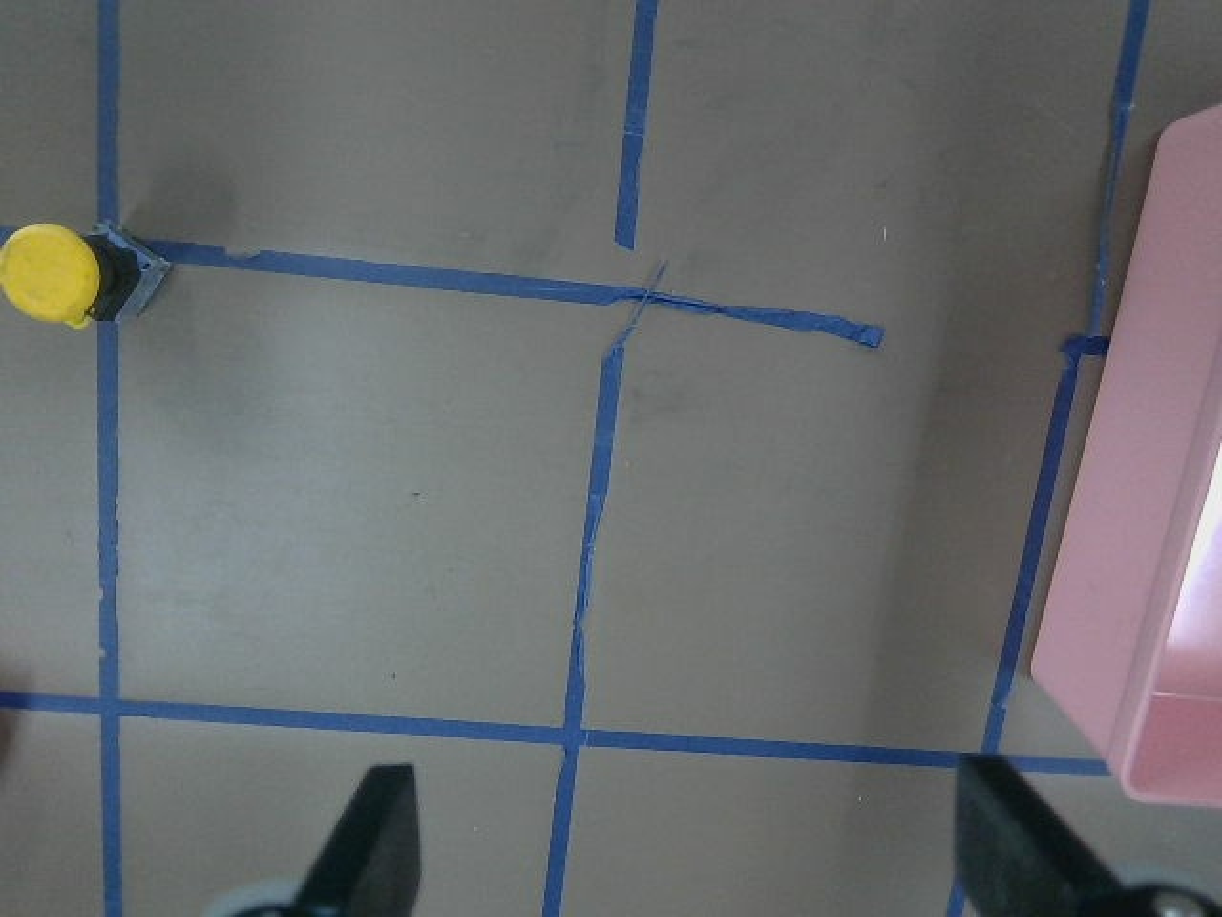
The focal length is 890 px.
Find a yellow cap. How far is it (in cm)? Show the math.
Pixel: (48, 266)
Edges: (39, 320), (59, 226)
Size in pixels = sqrt((59 - 39)**2 + (320 - 226)**2) = 96 px
Physical size ~ 3.8 cm
Distance from the camera = focal length * physical size / size in pixels = 890 * 3.8 / 96 = 35.2 cm
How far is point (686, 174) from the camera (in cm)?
42.6
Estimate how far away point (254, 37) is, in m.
0.403
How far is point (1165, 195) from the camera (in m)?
0.422
